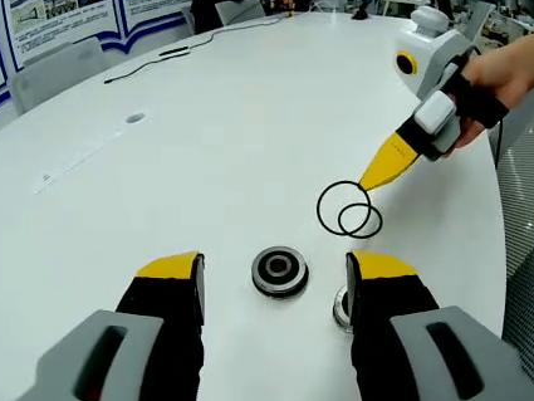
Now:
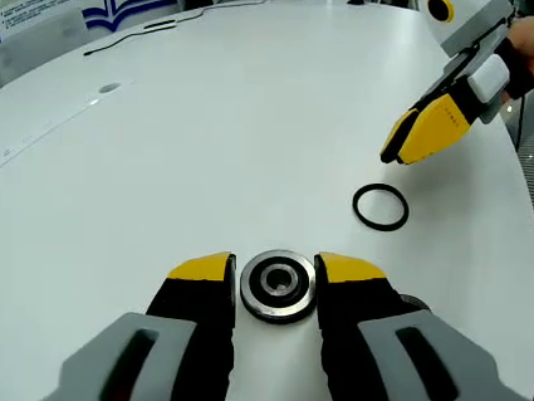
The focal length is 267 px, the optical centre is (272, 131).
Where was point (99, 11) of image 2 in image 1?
[112, 34]
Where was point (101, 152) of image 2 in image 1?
[137, 177]
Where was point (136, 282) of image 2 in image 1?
hidden
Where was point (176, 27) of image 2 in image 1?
[190, 53]
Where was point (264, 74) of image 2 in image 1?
[271, 104]
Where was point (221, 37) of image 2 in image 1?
[232, 65]
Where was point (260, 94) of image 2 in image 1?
[268, 123]
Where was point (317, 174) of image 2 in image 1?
[312, 190]
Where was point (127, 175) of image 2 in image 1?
[162, 195]
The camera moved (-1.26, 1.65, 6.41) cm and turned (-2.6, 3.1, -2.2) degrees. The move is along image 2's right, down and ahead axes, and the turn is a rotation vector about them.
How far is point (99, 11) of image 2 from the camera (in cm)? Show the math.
Match in image 1: (112, 34)
Lens distortion: too large to triangulate
Estimated depth ≈ 167.6 cm
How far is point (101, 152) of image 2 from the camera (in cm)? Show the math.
Match in image 1: (137, 177)
Lens distortion: too large to triangulate
Estimated depth ≈ 24.6 cm
